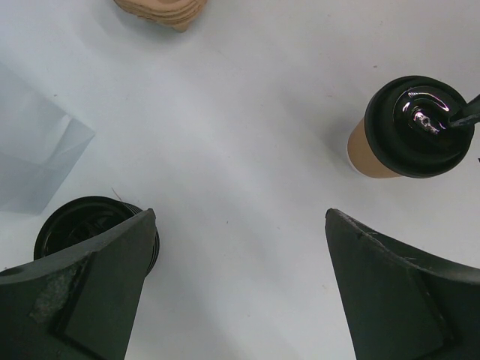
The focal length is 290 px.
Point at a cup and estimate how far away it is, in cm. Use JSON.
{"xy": [403, 136], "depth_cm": 23.3}
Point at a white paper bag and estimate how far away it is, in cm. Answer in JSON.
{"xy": [43, 142], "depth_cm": 26.3}
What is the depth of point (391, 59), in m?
0.355
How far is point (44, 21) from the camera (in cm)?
35.7
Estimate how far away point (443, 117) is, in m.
0.234
